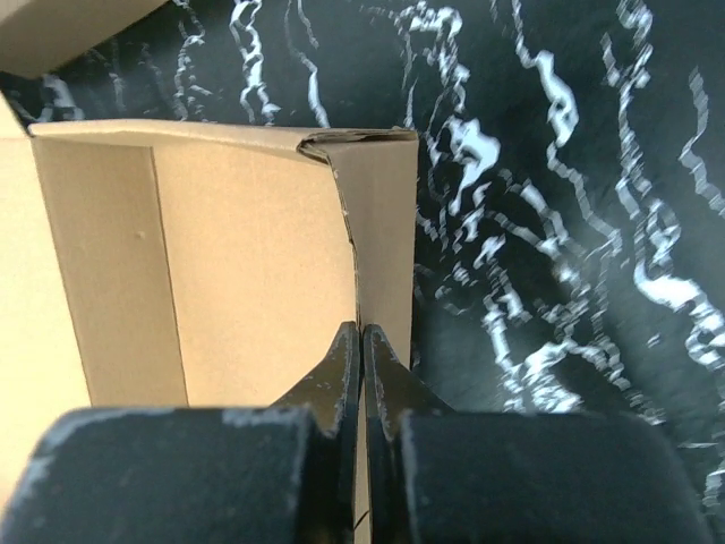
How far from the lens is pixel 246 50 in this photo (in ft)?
1.034

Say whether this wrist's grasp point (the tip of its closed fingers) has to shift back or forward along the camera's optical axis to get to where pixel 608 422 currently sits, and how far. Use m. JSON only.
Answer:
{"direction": "back", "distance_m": 0.116}

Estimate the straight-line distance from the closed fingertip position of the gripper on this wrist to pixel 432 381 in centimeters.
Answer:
17.6

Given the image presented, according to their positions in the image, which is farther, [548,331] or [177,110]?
[177,110]

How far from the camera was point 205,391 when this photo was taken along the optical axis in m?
0.313

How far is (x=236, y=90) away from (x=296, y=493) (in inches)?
13.33

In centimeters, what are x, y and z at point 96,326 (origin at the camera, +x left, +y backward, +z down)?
(15.9, -25.8, 2.9)

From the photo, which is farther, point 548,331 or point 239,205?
point 548,331

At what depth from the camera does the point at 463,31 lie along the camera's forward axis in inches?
10.39

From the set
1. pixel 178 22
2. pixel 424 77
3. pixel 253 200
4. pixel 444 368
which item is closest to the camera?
pixel 253 200

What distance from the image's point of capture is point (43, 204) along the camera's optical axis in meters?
0.224

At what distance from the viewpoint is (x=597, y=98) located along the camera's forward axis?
9.68 inches

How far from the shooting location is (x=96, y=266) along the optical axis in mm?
254

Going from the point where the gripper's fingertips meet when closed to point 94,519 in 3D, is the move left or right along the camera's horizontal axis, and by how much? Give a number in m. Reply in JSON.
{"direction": "left", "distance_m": 0.016}

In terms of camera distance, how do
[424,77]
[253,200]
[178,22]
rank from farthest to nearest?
1. [178,22]
2. [424,77]
3. [253,200]

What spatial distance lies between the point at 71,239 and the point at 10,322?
67 millimetres

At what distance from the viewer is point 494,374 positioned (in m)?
0.294

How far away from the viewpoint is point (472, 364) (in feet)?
0.978

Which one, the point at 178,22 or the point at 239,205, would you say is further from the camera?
the point at 178,22

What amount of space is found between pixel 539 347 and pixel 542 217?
8.2 cm

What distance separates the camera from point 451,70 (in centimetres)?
27.0

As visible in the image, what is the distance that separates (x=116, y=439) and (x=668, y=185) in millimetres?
286

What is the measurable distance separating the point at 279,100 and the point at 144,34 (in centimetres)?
13.2

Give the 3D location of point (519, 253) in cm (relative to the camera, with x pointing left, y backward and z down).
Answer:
(-9.5, -27.5, -1.5)

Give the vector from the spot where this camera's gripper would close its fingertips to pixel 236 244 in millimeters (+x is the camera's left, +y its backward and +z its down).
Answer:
(75, -111, -38)

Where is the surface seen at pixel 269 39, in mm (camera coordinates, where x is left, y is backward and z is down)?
(69, -308, -166)

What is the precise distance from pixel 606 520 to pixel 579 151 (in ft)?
0.865
